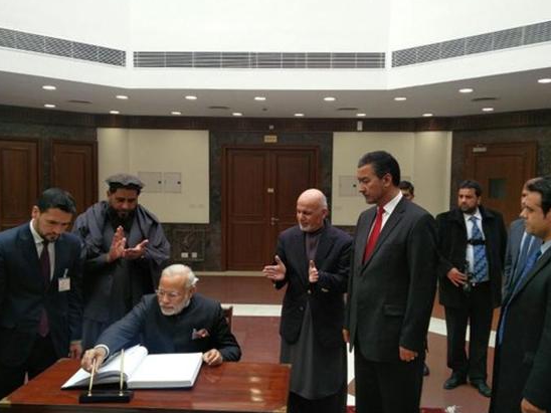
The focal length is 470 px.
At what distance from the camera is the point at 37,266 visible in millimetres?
2356

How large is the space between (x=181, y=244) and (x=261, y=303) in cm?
263

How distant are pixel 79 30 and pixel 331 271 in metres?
4.26

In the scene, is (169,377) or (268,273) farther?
(268,273)

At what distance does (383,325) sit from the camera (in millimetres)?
2173

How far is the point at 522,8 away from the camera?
14.4ft

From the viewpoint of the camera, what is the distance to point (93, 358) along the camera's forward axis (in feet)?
6.46

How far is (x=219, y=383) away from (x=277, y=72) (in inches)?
168

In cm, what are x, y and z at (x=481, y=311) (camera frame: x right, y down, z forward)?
(156, 80, 356)

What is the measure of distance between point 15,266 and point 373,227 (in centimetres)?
174

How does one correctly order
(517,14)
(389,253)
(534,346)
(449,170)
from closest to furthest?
1. (534,346)
2. (389,253)
3. (517,14)
4. (449,170)

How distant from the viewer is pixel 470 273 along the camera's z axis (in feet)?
11.7

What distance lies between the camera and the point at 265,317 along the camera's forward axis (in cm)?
579

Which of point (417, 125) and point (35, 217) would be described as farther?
point (417, 125)

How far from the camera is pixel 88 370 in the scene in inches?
75.5

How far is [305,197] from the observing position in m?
2.55

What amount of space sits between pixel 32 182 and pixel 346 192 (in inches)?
202

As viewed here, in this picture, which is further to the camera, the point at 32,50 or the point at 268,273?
the point at 32,50

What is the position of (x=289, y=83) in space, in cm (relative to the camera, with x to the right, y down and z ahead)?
(16, -143, 553)

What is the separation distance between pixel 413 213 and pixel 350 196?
20.2 ft

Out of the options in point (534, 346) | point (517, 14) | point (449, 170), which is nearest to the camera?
point (534, 346)

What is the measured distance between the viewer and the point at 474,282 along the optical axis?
3532 mm

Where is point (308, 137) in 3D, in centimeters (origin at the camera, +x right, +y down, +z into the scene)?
(58, -122, 837)
